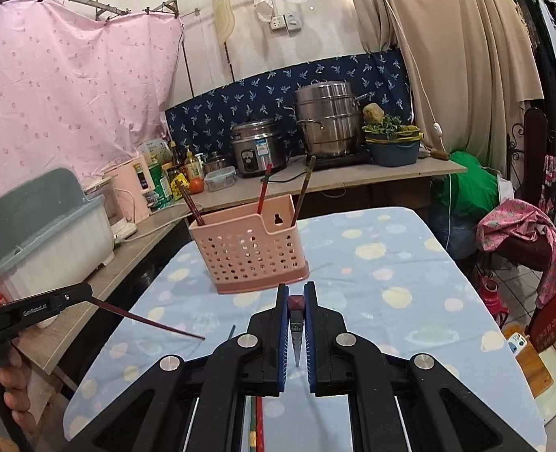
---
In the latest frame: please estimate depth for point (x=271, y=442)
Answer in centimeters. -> about 19.5 centimeters
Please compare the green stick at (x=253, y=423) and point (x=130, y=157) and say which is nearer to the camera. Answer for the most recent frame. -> the green stick at (x=253, y=423)
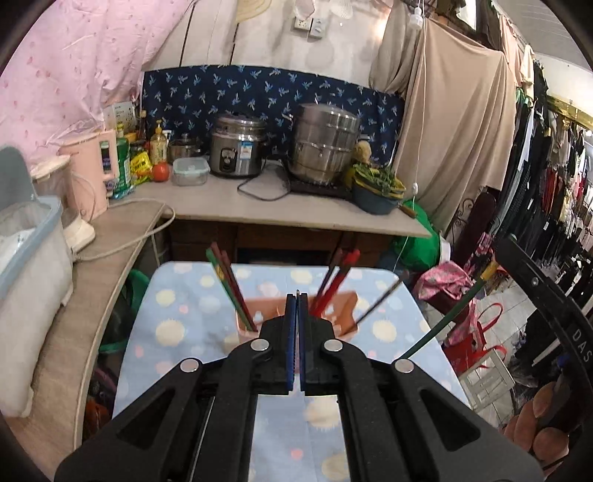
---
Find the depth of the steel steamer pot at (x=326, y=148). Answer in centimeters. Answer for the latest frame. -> about 82.6 centimeters
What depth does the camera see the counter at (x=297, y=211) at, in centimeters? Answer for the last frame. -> about 79.2 centimeters
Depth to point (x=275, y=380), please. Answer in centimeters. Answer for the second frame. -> about 6.4 centimeters
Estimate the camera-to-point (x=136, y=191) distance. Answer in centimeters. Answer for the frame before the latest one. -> about 88.1 centimeters
